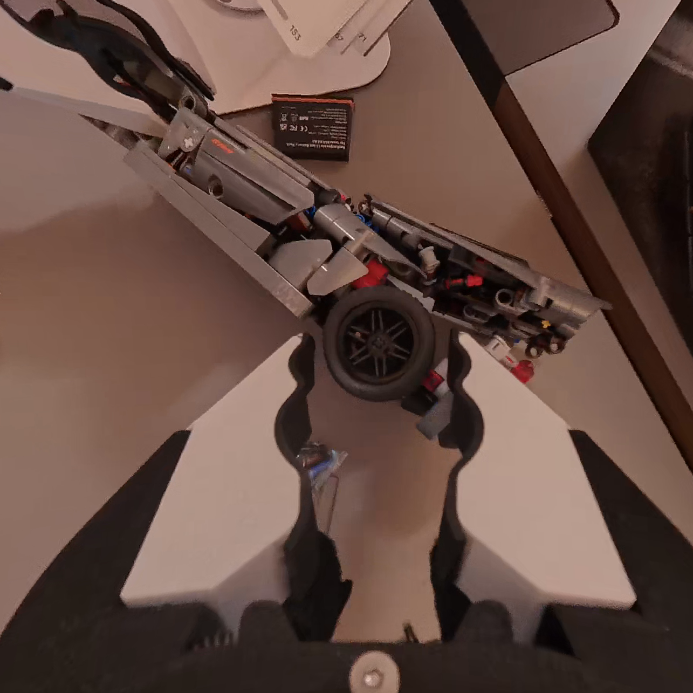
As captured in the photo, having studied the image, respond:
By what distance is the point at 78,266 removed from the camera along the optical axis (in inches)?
12.55

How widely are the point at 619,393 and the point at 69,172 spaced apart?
40.4 cm

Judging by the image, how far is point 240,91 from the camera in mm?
330

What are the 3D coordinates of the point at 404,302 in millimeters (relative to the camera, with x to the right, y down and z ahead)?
(21, -15, 154)

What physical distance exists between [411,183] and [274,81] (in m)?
0.123

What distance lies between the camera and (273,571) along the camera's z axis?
67 mm

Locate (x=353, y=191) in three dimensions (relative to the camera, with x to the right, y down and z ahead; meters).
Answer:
(0.007, -0.106, 0.310)

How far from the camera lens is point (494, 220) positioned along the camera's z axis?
295mm

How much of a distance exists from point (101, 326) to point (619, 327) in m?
0.346

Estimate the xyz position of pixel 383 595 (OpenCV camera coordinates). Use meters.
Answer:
(0.024, 0.153, 0.254)

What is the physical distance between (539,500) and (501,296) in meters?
0.128

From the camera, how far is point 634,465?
0.253m

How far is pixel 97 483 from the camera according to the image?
11.29 inches

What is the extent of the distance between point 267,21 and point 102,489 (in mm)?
345

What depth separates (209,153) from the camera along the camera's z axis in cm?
18.7

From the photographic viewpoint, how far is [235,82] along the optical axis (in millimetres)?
332

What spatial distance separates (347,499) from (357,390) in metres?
0.139

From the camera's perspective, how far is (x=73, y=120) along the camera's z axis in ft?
1.123
